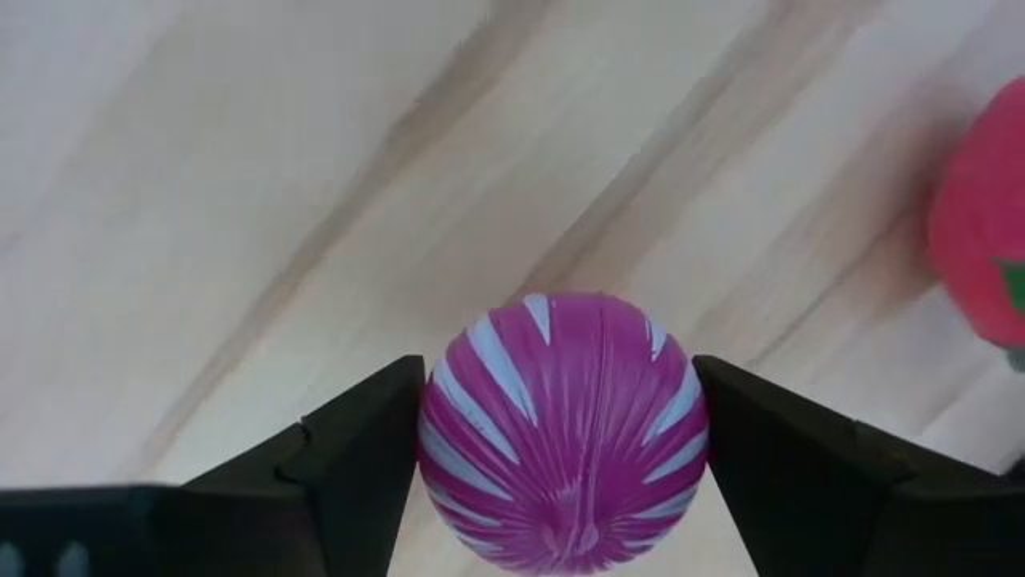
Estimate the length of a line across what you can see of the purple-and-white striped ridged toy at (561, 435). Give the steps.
Physical span ~ 5.0 cm
Edge pixels: (420, 435), (707, 435)
Span in the image = 707 - 420 = 287 px
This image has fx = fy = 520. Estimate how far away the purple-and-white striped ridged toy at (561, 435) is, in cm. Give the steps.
Depth = focal length * physical span / span in the image = 520 * 5.0 / 287 = 9.1 cm
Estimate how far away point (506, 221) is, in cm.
12.8
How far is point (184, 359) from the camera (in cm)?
12.7
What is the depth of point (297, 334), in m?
0.129
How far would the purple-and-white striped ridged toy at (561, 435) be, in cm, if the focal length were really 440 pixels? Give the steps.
Depth = focal length * physical span / span in the image = 440 * 5.0 / 287 = 7.7 cm
